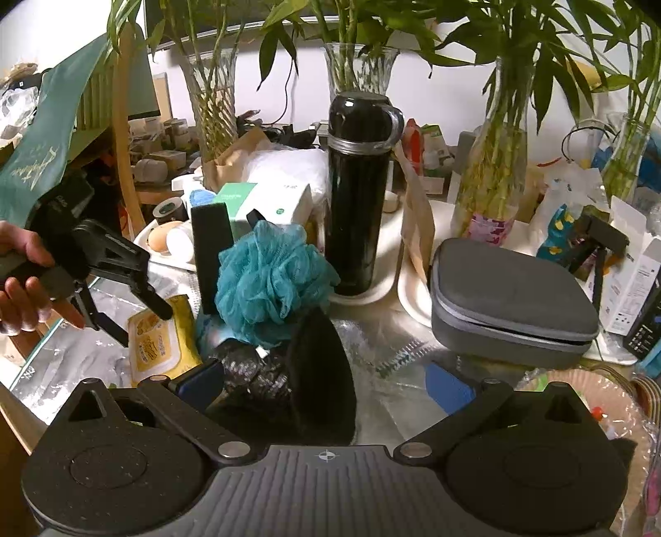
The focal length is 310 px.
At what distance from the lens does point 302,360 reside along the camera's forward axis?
0.663 feet

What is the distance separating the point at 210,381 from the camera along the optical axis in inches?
4.30

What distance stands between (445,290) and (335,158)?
168 mm

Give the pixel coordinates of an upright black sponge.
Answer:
(212,252)

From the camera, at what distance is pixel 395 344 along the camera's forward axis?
34.1 cm

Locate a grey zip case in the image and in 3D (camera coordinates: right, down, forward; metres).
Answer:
(512, 305), at (0.185, 0.019, 0.269)

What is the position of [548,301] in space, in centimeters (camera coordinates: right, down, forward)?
(23.8, 1.5, 27.1)

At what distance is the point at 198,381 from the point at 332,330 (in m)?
0.148

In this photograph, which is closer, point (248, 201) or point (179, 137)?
point (248, 201)

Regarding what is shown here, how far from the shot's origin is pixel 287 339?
0.923 ft

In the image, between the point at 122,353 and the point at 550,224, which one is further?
the point at 550,224

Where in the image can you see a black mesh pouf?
(252, 371)

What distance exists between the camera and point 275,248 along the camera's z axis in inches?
10.57

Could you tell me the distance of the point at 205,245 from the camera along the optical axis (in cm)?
32.9

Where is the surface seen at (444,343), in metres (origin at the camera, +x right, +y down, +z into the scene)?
(0.120, 0.058, 0.298)

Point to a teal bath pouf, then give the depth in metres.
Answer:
(269, 284), 0.264 metres

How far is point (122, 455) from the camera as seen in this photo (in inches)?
1.81

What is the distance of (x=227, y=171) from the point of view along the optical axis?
0.458m

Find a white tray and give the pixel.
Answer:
[142, 235]

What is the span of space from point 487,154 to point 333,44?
10.12 inches

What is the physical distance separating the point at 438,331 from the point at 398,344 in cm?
5.6

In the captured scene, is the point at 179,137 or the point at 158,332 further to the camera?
the point at 179,137

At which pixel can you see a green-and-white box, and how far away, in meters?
[269, 203], 0.381 meters
